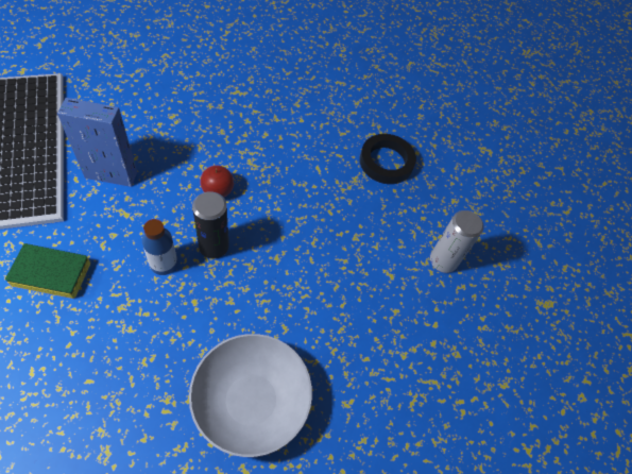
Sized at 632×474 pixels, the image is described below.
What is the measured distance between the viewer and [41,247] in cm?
88.3

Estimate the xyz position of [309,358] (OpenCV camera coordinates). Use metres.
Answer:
(-0.010, 0.197, 0.862)

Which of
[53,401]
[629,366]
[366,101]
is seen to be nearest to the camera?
[53,401]

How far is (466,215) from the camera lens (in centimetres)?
87.8

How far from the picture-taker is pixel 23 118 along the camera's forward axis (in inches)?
40.38

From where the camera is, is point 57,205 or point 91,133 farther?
point 57,205

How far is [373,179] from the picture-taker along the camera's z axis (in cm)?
106.3

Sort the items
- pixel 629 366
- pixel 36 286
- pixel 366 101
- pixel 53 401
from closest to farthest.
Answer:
pixel 53 401, pixel 36 286, pixel 629 366, pixel 366 101

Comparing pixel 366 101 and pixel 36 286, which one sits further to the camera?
pixel 366 101

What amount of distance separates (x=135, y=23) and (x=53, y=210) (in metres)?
0.53

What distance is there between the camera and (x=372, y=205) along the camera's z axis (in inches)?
40.63

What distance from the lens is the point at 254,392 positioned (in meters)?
0.82

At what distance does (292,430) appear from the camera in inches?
30.11

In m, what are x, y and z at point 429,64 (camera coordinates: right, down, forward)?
(0.269, -0.408, 1.262)

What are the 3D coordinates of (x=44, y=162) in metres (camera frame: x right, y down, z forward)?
(-0.498, -0.137, 0.979)

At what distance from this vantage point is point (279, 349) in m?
0.82

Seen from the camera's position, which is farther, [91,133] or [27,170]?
[27,170]

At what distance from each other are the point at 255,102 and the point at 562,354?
0.77 meters

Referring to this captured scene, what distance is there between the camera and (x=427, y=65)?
4.130ft

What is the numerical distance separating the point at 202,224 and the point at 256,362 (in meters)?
0.23

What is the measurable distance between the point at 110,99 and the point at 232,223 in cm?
39.0

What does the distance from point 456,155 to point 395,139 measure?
13.8cm

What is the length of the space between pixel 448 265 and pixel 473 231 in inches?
4.00
